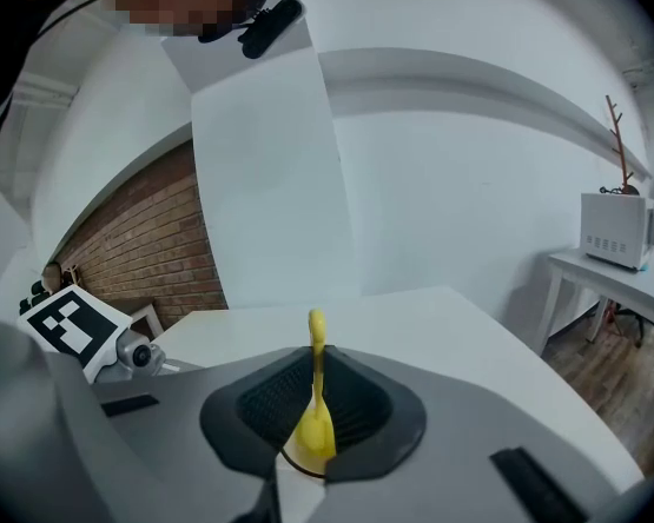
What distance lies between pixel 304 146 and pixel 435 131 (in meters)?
0.48

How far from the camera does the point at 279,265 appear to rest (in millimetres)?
460

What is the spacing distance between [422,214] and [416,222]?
0.03 metres

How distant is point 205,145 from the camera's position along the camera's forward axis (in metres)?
0.39

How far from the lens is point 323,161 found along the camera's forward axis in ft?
1.28

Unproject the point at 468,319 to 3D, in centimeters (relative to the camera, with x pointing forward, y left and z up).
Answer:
(28.0, -26.6, -11.0)

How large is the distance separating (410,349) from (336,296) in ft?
0.80

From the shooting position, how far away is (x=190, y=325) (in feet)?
1.36

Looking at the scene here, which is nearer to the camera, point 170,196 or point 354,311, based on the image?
point 354,311

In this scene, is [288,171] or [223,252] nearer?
[288,171]

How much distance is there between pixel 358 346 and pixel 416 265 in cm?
44.7

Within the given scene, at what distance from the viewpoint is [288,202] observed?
0.42 meters

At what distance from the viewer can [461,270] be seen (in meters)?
0.61

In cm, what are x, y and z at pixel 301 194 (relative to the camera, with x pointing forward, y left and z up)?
(41.3, 6.2, 16.2)

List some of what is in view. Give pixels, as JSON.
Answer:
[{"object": "brush", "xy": [316, 410]}]

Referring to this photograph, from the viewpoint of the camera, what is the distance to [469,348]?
21.9 cm

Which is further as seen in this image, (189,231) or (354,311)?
(189,231)

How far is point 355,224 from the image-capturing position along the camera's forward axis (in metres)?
0.59
